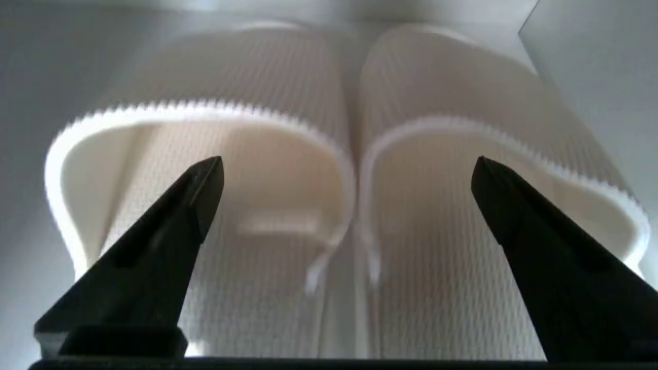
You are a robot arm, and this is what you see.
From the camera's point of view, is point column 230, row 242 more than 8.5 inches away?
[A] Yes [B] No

[B] No

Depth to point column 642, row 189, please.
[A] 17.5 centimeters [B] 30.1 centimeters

[A] 17.5 centimeters

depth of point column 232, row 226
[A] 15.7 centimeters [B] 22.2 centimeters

[A] 15.7 centimeters

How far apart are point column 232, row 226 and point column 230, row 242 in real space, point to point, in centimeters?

0.8 centimeters

